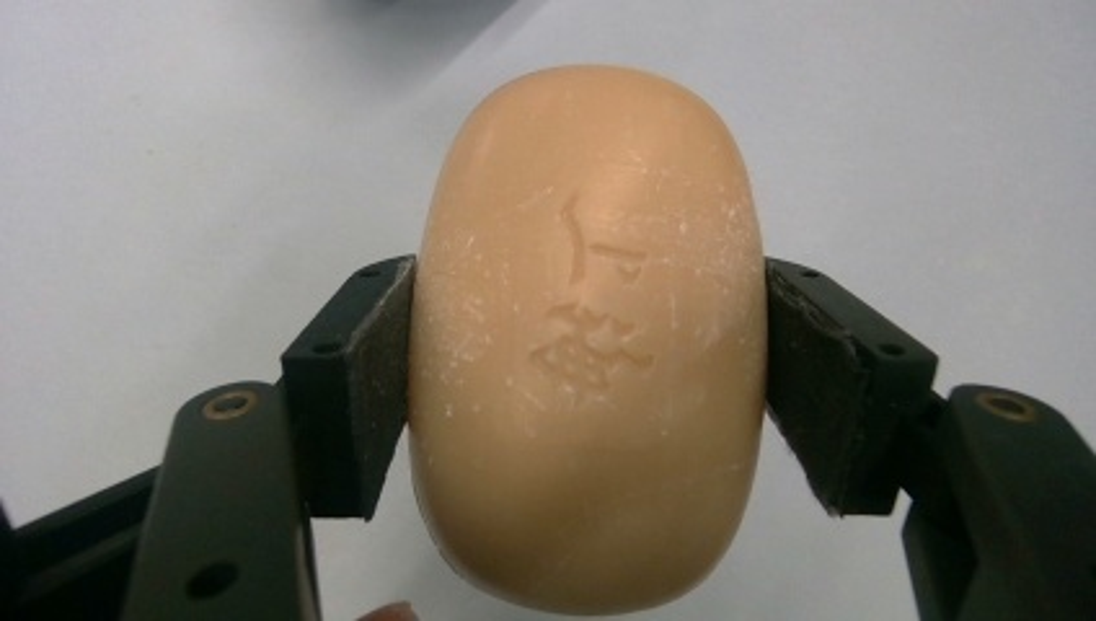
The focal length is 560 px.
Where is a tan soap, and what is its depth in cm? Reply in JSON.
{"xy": [588, 314], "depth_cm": 8.0}
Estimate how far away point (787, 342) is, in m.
0.093
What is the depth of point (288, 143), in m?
0.194
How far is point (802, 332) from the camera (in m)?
0.088
